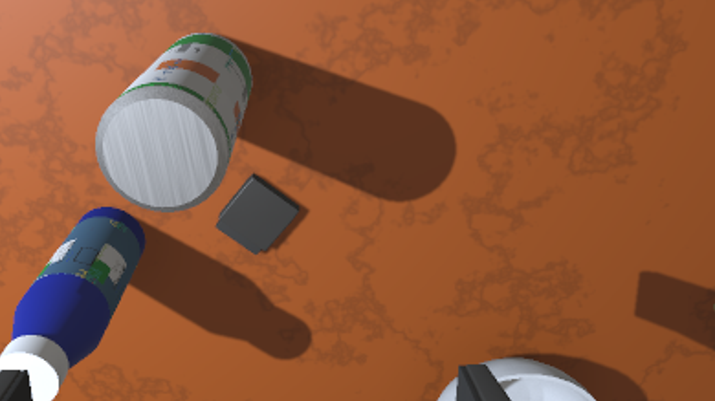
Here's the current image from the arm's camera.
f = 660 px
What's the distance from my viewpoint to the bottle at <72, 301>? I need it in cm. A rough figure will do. I'd estimate 31 cm.
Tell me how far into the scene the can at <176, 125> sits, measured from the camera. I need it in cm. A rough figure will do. I'd say 25 cm.
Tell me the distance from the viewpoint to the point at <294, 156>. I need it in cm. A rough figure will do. It's 40 cm away.
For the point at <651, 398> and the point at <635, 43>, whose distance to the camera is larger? The more distant is the point at <651, 398>.
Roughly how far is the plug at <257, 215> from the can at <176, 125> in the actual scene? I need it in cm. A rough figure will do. Roughly 16 cm in a straight line.
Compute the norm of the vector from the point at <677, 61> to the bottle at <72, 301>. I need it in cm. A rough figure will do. Around 35 cm, point to point.
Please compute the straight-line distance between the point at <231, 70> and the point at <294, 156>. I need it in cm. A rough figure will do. I get 9 cm.
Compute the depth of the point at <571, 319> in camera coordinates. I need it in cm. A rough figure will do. 46 cm from the camera.
